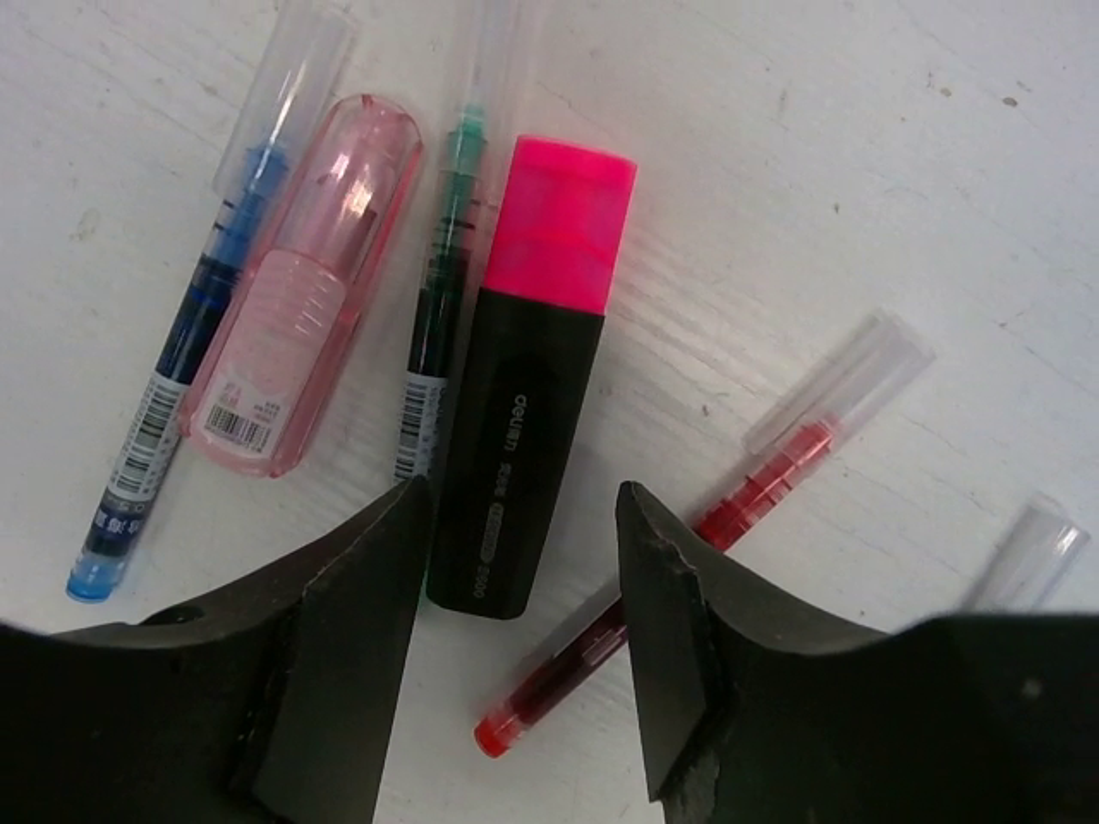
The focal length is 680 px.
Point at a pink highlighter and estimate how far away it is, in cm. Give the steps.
Location: (280, 347)
Edge pixels: (226, 466), (391, 104)
Size in the image = sqrt((391 - 226)^2 + (466 - 104)^2) = 398 px
Real size ≈ 8.4 cm
Distance from the camera = focal length * real size / size in the image = 680 * 8.4 / 398 = 14.4 cm
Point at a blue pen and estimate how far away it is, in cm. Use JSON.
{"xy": [306, 50], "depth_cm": 14.2}
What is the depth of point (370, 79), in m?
0.144
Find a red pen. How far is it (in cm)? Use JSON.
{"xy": [880, 361], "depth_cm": 15.8}
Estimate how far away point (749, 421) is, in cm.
16.0
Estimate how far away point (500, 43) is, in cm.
14.4
